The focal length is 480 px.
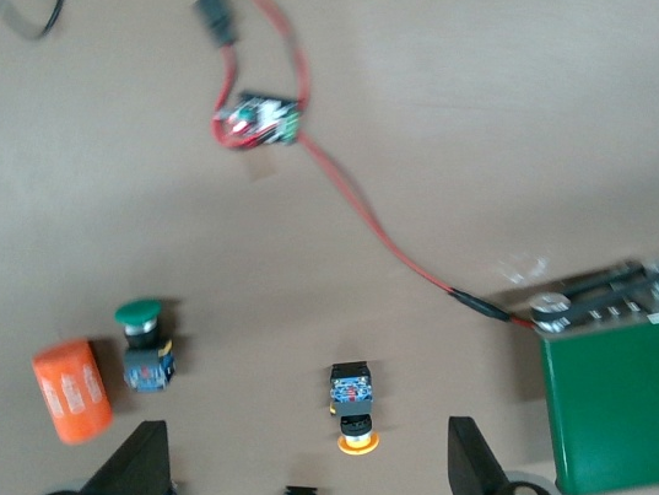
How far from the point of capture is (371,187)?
401 mm

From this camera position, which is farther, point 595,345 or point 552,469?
point 552,469

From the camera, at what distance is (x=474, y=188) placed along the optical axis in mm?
397

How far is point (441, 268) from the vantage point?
0.417m

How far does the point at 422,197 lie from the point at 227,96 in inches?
7.11

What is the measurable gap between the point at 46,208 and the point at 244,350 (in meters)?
0.215

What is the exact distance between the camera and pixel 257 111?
0.380m

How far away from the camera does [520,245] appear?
1.338 feet

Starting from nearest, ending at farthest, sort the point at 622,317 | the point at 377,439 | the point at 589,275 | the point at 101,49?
the point at 622,317
the point at 101,49
the point at 589,275
the point at 377,439

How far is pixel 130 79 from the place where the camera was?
1.269 ft

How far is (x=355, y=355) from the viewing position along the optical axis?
1.453 ft

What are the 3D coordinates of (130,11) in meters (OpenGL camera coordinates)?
(-0.155, 0.184, -0.374)

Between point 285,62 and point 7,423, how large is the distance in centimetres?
44.3

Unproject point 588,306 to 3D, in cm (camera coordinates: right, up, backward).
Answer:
(19.7, -4.5, -35.4)

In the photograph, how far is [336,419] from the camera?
1.516ft

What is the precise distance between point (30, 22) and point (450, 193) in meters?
0.364

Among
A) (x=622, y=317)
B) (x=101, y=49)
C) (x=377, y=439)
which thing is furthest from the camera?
(x=377, y=439)

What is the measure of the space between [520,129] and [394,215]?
12.4 cm

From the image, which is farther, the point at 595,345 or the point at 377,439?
the point at 377,439

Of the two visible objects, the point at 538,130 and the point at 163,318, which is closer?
the point at 538,130

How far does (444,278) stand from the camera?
1.374 feet

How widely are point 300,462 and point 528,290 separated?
0.279m

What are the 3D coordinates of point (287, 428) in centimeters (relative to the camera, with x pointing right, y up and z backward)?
(-4.1, -17.7, -46.7)
